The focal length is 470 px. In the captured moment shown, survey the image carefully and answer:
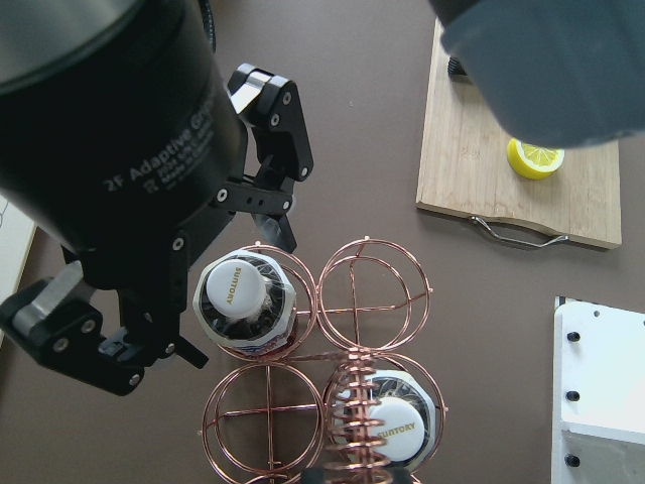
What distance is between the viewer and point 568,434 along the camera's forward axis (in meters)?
0.461

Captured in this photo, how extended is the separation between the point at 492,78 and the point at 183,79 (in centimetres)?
10.1

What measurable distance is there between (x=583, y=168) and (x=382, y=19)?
303mm

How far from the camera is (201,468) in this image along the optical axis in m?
0.417

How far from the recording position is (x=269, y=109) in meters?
0.225

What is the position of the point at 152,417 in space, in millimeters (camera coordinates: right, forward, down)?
(-153, 422, 156)

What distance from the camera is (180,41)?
0.444 ft

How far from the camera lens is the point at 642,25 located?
130 mm

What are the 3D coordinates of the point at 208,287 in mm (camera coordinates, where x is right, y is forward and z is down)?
(-75, 305, 28)

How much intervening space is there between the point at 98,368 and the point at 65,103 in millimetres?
127

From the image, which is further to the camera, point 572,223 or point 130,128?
point 572,223

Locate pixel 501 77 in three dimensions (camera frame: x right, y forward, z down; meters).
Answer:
(0.060, 0.157, -0.056)

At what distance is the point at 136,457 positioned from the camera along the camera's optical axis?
411 millimetres

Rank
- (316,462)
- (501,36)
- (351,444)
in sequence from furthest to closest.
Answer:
1. (316,462)
2. (351,444)
3. (501,36)

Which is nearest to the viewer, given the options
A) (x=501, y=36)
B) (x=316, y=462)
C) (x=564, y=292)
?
(x=501, y=36)

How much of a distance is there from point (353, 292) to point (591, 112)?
345 mm

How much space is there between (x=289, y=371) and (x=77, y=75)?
14.67 inches

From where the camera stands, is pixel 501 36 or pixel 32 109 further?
pixel 501 36

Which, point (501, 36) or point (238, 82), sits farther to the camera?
point (238, 82)

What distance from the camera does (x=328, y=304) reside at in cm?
47.5

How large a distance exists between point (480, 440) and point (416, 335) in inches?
4.60

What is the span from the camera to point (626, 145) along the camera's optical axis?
587 millimetres

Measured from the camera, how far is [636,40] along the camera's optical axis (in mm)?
133
